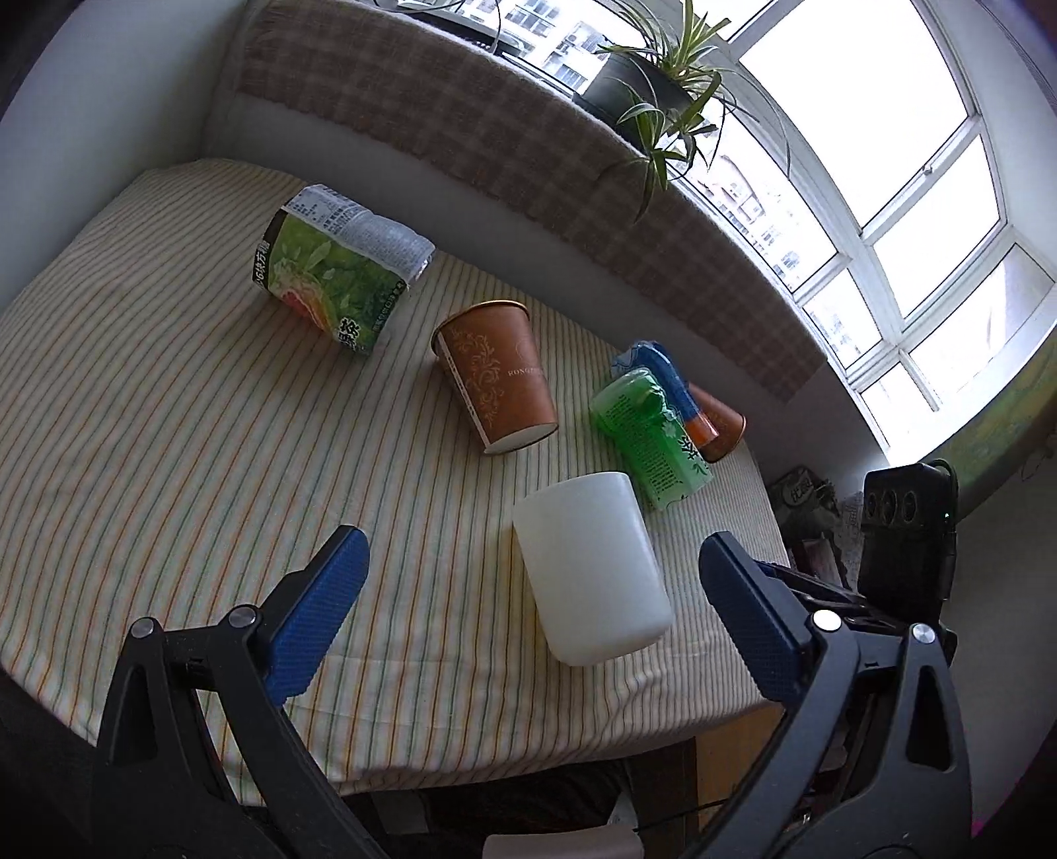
**Question:** With focus locked on the potted plant at (635, 80), does the brown paper cup at (496, 377) sit behind the focus or in front of the focus?
**Answer:** In front of the focus.

**Question:** Sorting objects by depth in ascending order, with depth measured from the camera, which comes last, the potted plant at (635, 80) or the brown paper cup at (496, 377)?
**Answer:** The potted plant.

**Question:** Would a line sliding down from the top of the photo reach the white plastic cup at (592, 565) before the brown paper cup at (496, 377)?
**Answer:** No.

